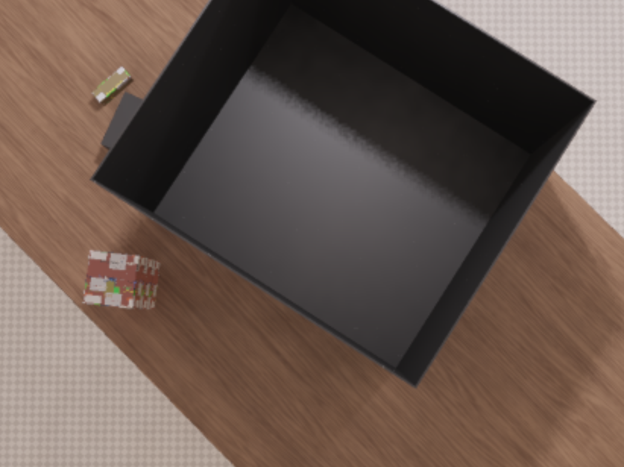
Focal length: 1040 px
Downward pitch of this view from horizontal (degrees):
85
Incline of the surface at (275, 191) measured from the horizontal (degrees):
0
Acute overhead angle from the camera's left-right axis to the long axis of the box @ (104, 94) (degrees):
42
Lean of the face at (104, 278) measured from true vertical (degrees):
90
